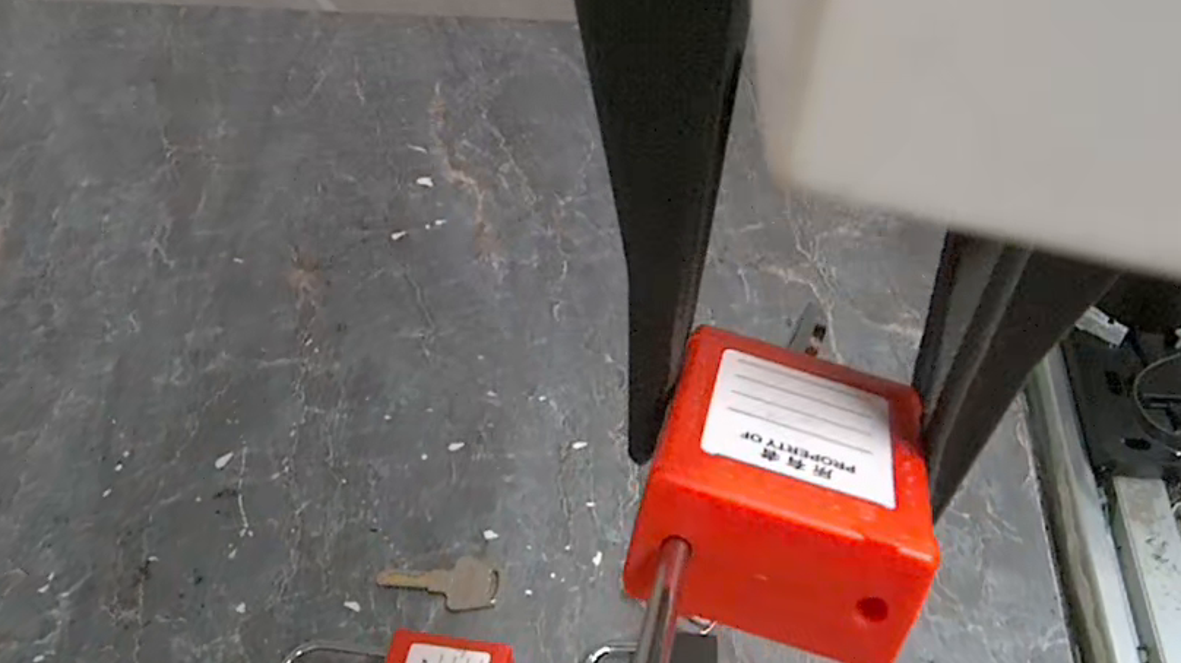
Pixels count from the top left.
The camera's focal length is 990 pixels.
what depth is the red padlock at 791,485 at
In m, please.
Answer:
0.129 m
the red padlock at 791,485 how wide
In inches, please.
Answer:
1.5 in
